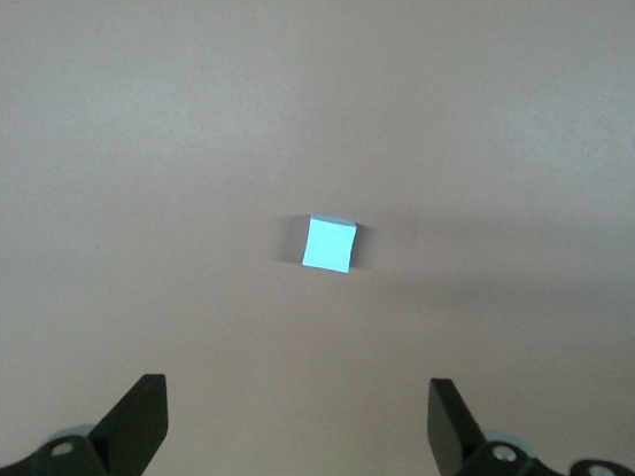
Roughly how far is the blue block at pixel x=330, y=243 from the point at x=479, y=109 in the actual scene, in millimeters?
about 271 millimeters
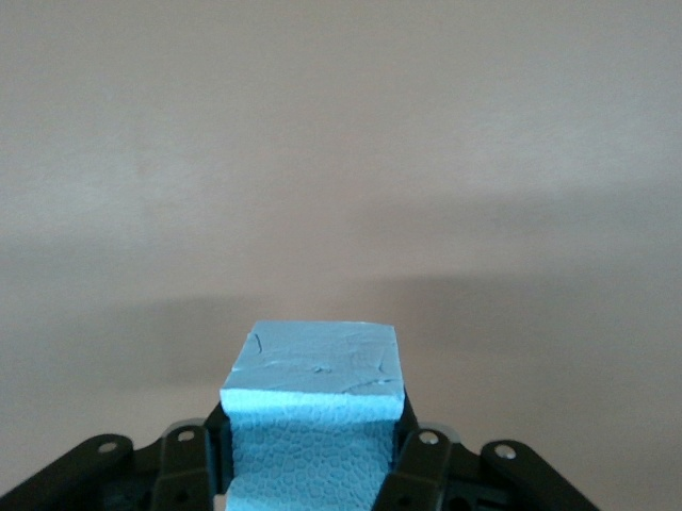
Roughly how far is the point at x=415, y=410 from the block at pixel x=315, y=367 in the actual scene, in millimeters?
about 256 millimeters
